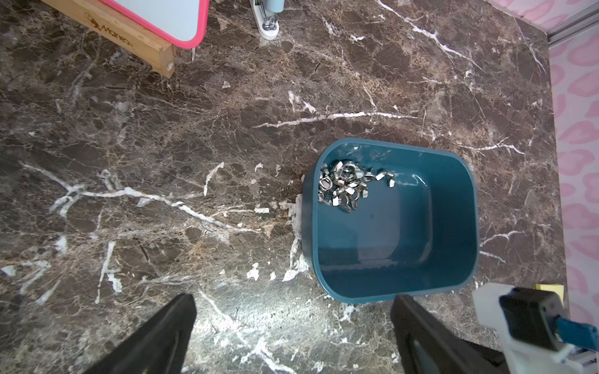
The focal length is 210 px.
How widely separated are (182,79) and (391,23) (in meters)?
0.343

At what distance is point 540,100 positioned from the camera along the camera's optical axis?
47.6 cm

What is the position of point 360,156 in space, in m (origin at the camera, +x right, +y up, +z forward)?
(0.088, 0.037, 0.272)

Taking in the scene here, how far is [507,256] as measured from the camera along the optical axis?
1.292 ft

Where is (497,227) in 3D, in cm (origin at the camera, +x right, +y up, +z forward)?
(38.5, -7.2, 39.2)

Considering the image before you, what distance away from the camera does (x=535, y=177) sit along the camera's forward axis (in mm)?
445

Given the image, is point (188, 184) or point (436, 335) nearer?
point (436, 335)

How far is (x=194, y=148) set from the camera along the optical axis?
24.0cm

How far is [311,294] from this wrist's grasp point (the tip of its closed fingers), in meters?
0.192

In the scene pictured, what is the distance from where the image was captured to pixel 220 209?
243mm

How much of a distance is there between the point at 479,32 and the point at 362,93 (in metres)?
0.335

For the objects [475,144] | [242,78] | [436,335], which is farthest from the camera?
[475,144]

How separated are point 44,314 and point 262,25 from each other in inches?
14.41

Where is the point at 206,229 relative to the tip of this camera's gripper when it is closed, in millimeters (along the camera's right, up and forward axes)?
(-97, 5, 141)

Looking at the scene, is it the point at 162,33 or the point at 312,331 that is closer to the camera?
the point at 162,33

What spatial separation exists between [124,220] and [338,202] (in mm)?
243

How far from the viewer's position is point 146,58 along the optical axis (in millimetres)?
189

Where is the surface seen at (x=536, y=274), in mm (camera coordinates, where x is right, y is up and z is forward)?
(488, -164, 418)

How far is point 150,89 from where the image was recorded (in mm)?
231

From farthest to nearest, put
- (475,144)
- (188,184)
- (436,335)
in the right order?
(475,144), (188,184), (436,335)

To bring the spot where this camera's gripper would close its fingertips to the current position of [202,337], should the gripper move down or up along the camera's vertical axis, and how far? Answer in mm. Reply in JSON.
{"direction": "down", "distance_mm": 102}

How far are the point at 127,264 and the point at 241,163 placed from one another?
0.151m

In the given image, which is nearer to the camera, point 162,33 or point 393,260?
point 162,33

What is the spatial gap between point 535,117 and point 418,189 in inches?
15.33

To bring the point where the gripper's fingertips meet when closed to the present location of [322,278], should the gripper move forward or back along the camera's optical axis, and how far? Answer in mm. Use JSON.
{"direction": "forward", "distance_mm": 109}

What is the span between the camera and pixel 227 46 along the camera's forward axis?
0.857ft

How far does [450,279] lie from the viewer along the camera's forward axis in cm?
27.1
